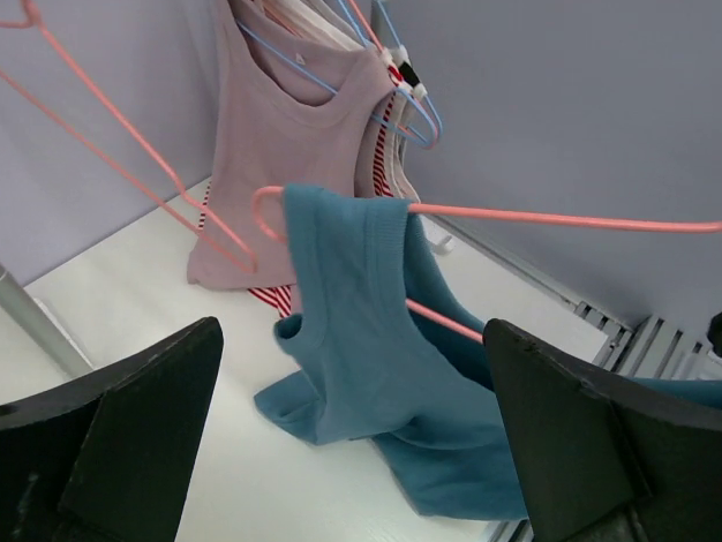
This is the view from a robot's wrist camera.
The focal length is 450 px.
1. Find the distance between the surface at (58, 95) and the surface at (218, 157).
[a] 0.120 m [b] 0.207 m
b
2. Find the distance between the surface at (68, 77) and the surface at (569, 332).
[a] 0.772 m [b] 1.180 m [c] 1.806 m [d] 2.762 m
a
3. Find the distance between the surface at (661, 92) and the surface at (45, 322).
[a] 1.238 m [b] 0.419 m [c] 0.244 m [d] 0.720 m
d
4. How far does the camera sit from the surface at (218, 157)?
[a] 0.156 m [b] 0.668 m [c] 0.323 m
b
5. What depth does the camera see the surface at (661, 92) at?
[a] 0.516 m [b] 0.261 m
a
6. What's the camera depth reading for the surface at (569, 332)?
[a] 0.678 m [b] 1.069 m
a
